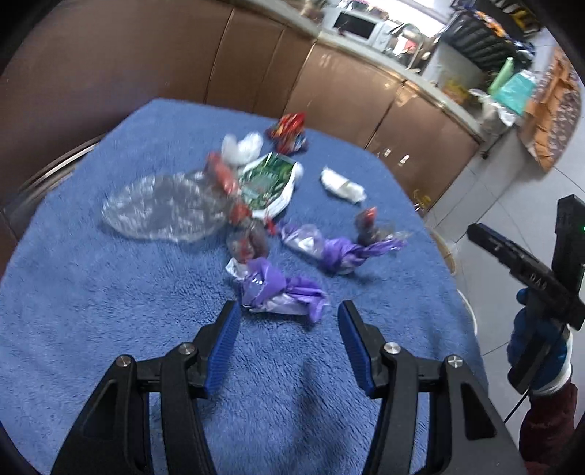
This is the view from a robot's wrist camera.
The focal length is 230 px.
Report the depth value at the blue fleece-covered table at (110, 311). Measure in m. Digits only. 0.124
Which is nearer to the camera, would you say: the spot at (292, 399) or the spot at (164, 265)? spot at (292, 399)
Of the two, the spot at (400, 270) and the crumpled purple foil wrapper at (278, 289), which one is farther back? spot at (400, 270)
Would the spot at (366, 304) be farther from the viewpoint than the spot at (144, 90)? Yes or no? No
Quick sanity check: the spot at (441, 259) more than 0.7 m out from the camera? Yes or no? No
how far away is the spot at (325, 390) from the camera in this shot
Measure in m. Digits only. 0.147
